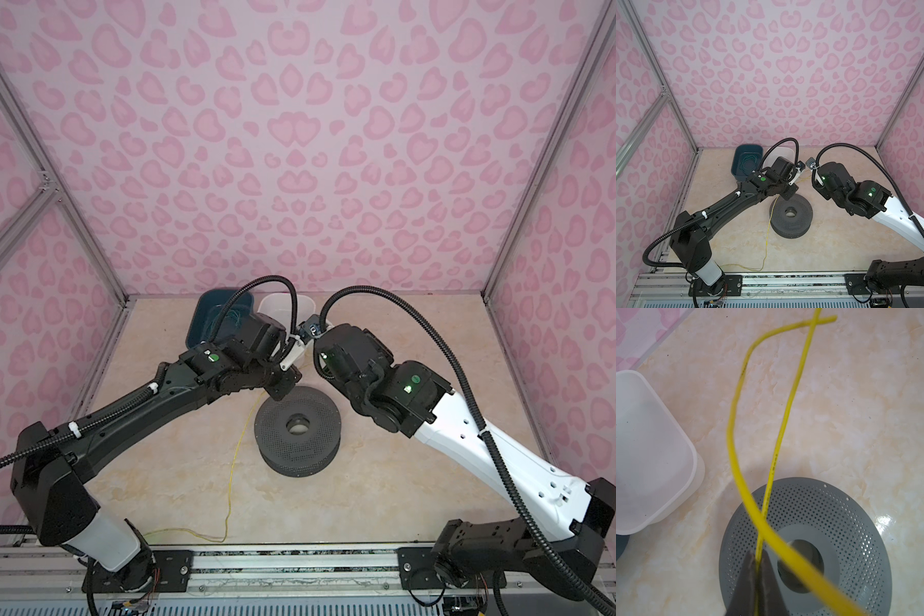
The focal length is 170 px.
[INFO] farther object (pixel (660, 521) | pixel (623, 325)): pixel (623, 325)
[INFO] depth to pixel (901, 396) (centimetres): 32.8
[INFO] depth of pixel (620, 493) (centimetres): 28.3
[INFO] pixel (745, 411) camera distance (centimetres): 32.9
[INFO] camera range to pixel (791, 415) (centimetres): 32.4
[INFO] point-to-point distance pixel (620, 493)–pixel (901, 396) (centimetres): 52.4
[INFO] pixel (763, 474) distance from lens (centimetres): 30.1
